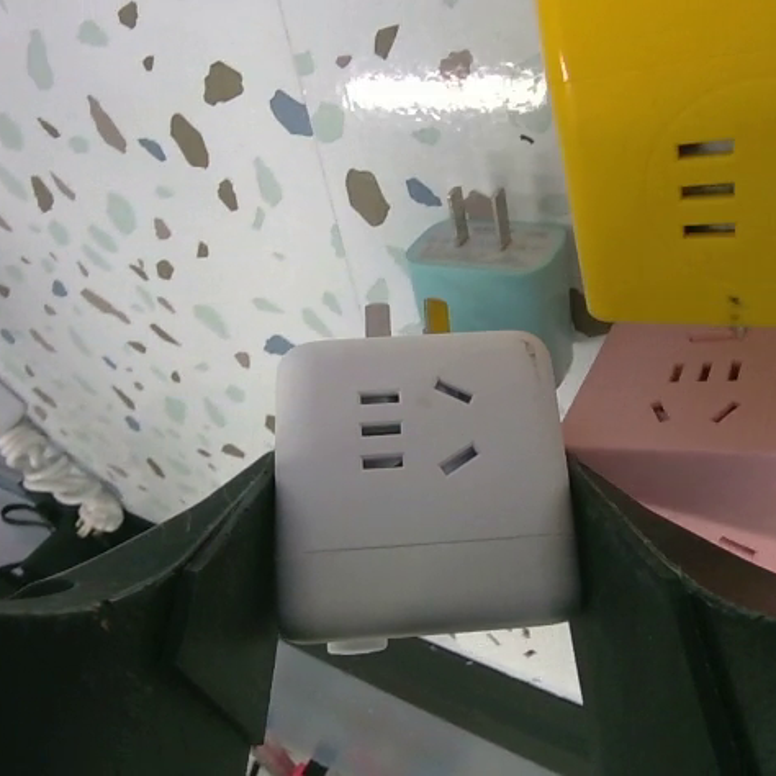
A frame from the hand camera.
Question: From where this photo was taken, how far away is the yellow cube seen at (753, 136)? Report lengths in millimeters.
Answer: 82 millimeters.

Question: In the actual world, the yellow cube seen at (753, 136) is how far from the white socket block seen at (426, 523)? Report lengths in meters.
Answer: 0.079 meters.

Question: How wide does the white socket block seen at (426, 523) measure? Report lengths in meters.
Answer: 0.054 meters.

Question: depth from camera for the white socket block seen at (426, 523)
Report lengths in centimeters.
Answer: 11.6 centimeters.

